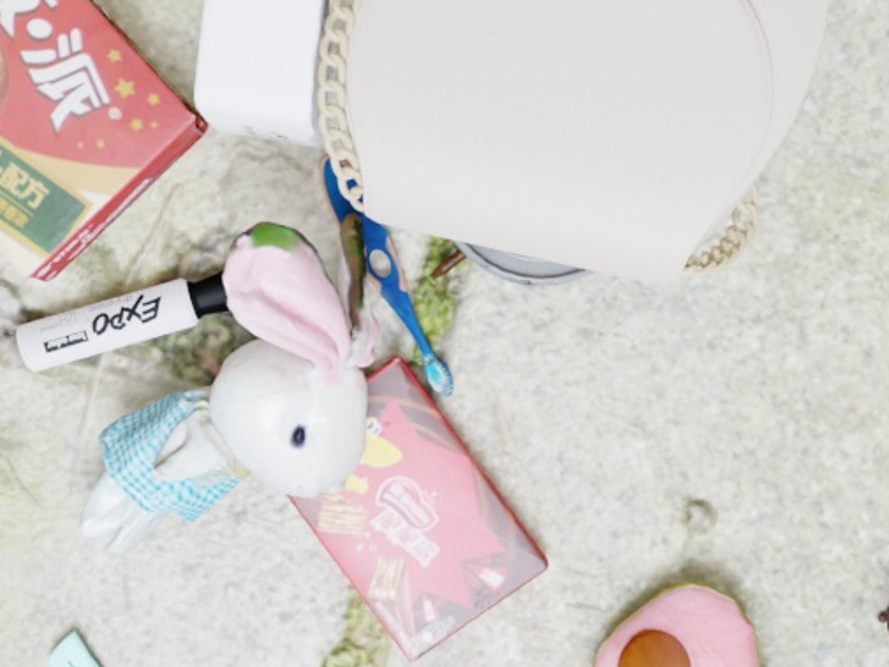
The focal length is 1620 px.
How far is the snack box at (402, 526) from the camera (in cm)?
82.6
